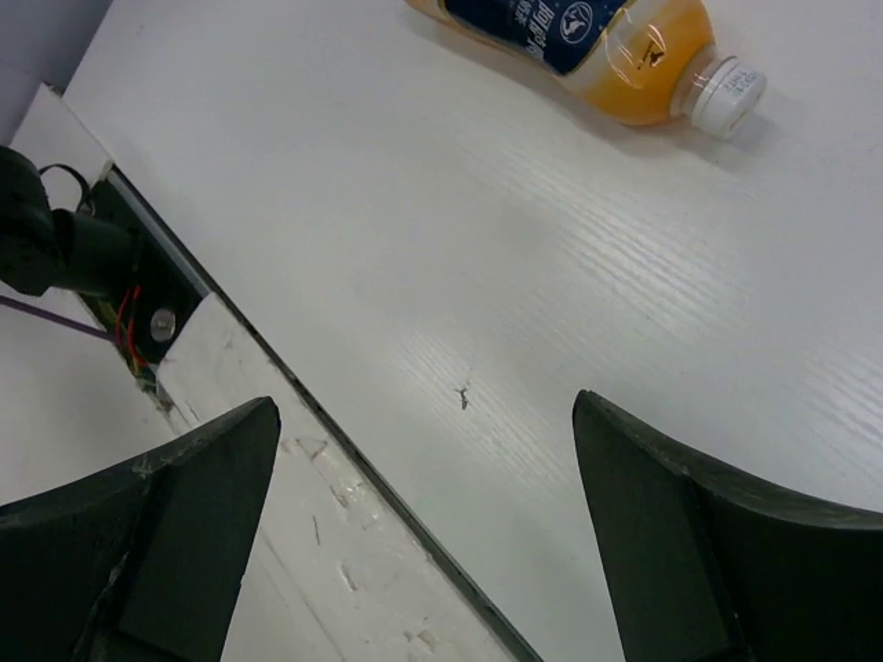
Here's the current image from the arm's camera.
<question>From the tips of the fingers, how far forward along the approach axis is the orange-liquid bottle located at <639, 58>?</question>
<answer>Roughly 16.5 centimetres.</answer>
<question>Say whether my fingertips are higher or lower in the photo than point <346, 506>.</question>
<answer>The fingertips are higher in the photo.</answer>
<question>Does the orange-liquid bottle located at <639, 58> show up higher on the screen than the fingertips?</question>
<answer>Yes.</answer>
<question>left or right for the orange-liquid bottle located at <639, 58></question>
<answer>Should be right.</answer>
